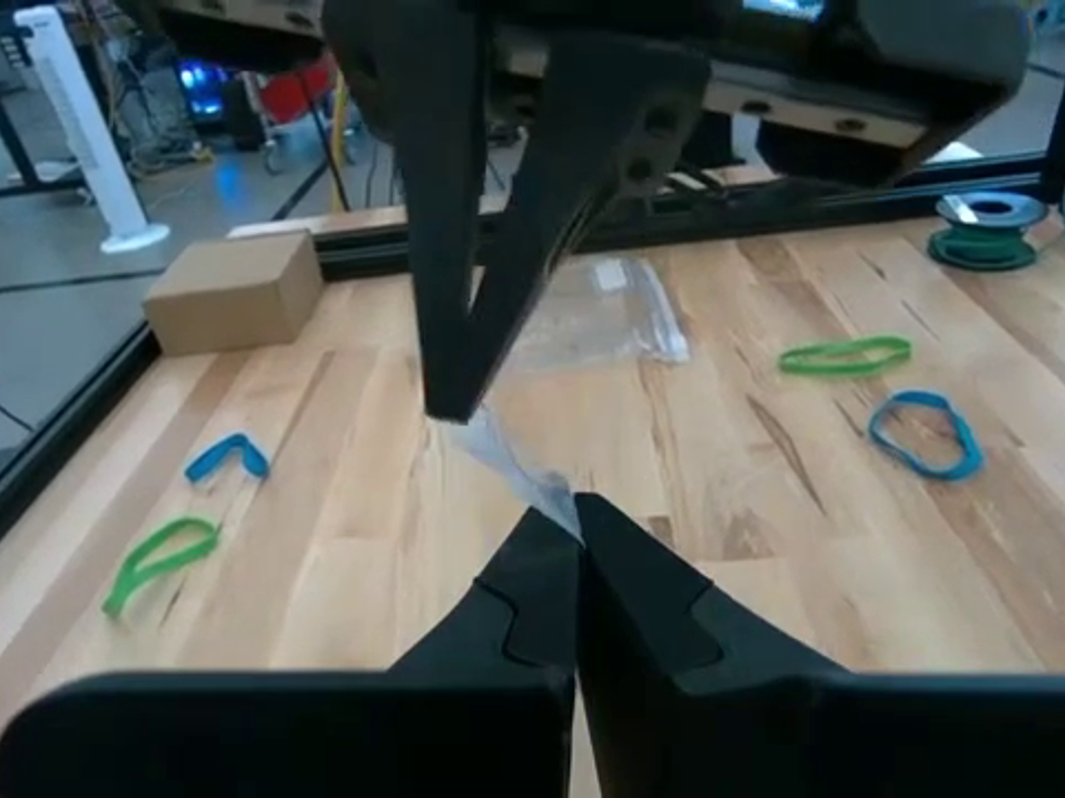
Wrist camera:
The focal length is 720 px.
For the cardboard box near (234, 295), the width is 13.4 cm.
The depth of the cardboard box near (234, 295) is 51.9 cm.
